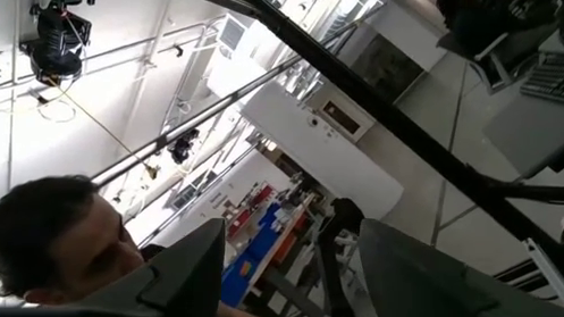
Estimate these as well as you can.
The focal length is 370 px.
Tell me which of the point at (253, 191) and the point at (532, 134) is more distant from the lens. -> point at (253, 191)
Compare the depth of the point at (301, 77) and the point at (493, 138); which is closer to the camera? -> point at (493, 138)
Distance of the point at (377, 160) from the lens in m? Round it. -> 5.5
